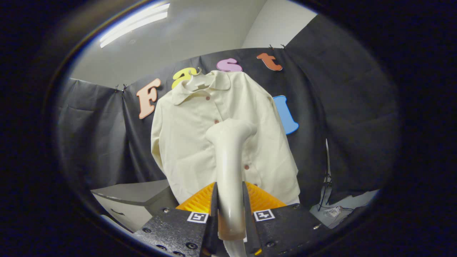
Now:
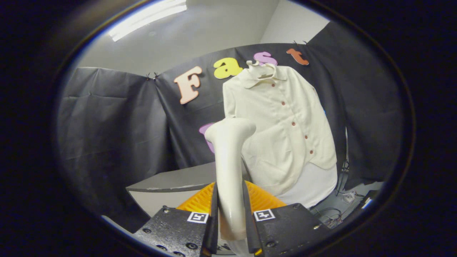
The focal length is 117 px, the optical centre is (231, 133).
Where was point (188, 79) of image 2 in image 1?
[147, 92]
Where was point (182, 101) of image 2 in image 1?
[140, 116]
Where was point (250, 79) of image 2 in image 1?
[181, 92]
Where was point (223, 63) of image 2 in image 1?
[182, 74]
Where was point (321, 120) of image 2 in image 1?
[274, 140]
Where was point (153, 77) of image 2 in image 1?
[122, 89]
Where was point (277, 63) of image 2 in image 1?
[242, 70]
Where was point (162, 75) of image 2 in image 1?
[129, 87]
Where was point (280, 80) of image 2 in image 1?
[219, 90]
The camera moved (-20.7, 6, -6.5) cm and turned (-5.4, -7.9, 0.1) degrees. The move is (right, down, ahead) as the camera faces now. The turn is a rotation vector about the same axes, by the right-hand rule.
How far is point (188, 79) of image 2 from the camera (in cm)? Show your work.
Same point in image 1: (147, 92)
Lens distortion: too large to triangulate
Depth ~ 81.6 cm
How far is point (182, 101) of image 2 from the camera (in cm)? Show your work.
Same point in image 1: (140, 116)
Lens distortion: too large to triangulate
Depth ~ 81.5 cm
